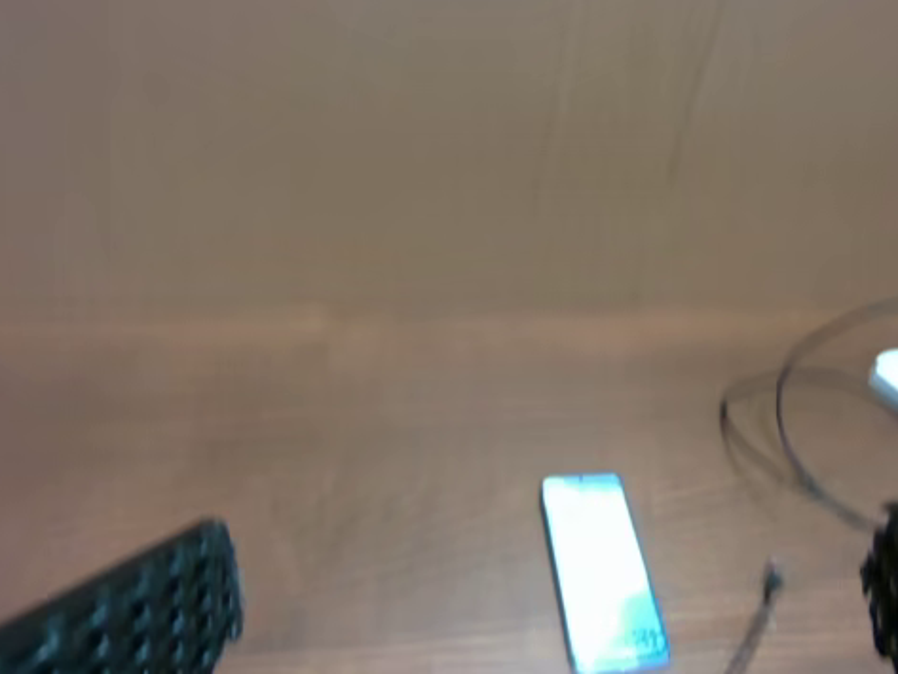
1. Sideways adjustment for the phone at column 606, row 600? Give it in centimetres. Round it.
Right 6 centimetres.
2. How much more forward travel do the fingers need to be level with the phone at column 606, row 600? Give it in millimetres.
266 millimetres.
